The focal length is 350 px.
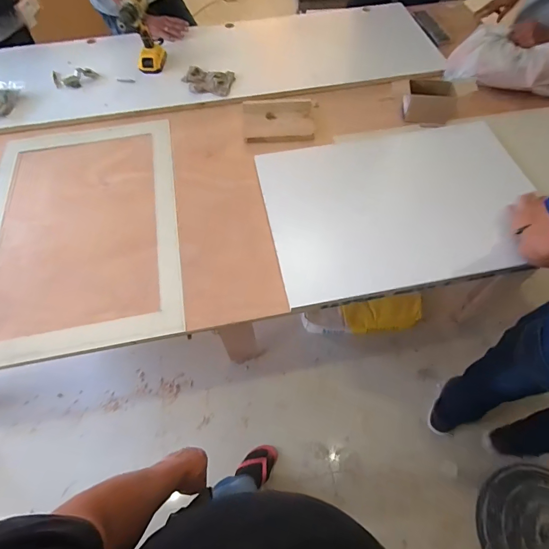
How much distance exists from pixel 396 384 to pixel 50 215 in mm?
1329

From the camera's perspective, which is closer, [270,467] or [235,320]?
[235,320]

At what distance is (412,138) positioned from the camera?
3.359 ft

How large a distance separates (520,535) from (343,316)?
0.920 metres

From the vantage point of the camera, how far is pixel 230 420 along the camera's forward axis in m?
1.358

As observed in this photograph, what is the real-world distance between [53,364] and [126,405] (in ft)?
1.092

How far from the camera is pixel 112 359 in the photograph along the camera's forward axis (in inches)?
56.90

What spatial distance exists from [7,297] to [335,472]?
1152 mm

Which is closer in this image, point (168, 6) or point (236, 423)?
point (236, 423)

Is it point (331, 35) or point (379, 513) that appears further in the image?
point (331, 35)

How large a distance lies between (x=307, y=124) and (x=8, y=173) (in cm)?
83.4

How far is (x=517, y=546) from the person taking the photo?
3.734 ft

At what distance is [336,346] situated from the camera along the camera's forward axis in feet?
4.893

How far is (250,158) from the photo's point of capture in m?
1.009

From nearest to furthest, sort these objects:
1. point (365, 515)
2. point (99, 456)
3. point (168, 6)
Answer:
1. point (365, 515)
2. point (99, 456)
3. point (168, 6)

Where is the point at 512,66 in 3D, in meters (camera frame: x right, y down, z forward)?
(0.729, -0.635, 1.067)

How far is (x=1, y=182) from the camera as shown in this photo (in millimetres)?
922

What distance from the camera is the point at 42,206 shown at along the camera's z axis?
0.883 metres

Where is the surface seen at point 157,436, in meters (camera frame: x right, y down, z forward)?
(-0.456, 0.633, 1.361)

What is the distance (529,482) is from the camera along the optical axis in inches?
47.03

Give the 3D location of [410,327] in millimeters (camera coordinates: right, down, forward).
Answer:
(597, 234, 1535)

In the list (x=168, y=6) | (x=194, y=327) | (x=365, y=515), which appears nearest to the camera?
(x=194, y=327)

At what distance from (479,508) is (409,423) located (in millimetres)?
330
